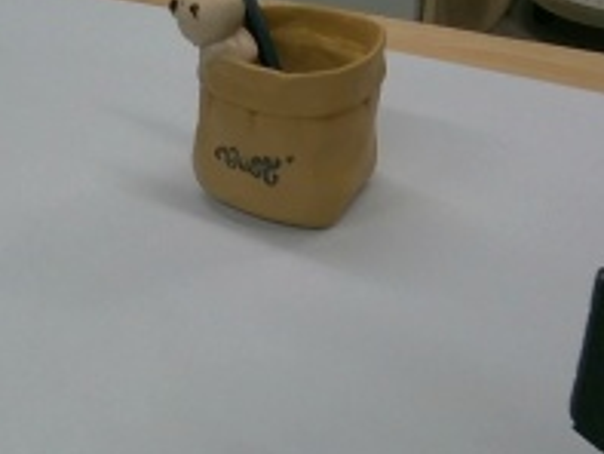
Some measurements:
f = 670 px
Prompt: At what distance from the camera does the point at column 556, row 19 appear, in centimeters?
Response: ~194.7 centimeters

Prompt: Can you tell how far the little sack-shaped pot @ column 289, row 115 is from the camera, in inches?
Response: ~10.4 inches

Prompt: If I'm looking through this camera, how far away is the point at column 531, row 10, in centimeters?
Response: ~200.3 centimeters

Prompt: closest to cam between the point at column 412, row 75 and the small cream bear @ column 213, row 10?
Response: The small cream bear @ column 213, row 10

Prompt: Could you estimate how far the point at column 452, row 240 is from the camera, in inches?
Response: ~11.6 inches

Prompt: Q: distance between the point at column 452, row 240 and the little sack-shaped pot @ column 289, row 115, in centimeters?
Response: ~9.0 centimeters

